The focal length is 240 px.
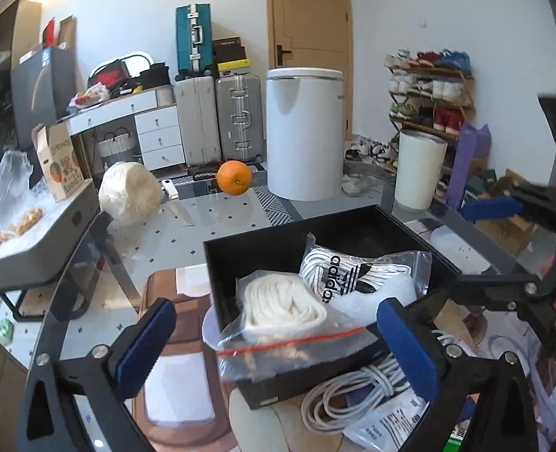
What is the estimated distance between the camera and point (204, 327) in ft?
0.665

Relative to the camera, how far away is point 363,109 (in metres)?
2.261

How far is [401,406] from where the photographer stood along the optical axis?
12.1cm

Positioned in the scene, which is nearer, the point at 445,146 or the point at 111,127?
the point at 445,146

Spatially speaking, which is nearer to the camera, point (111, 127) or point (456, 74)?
point (456, 74)

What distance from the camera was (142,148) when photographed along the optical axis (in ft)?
5.318

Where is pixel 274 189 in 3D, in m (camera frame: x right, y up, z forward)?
(-0.007, 0.067, 0.441)

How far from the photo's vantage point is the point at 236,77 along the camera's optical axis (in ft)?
5.092

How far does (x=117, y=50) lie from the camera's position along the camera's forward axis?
1366 mm

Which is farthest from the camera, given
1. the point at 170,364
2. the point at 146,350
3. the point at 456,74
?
the point at 456,74

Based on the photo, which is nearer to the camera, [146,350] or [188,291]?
[146,350]

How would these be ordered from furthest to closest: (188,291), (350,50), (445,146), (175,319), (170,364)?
(350,50) → (445,146) → (188,291) → (170,364) → (175,319)

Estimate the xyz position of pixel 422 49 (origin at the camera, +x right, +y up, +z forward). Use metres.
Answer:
(1.140, 1.395, 1.255)

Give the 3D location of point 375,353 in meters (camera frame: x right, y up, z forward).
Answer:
(0.069, -0.089, 0.142)

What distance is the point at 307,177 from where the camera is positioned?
0.400 metres

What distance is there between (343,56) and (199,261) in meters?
2.708

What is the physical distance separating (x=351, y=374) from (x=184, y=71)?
6.413ft

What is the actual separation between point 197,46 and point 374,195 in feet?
5.755

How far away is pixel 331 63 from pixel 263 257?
262.3cm

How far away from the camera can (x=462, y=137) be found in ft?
3.418

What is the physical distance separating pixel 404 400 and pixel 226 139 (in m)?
1.929

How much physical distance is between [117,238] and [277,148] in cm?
30.9

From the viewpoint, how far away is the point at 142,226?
1.186 feet
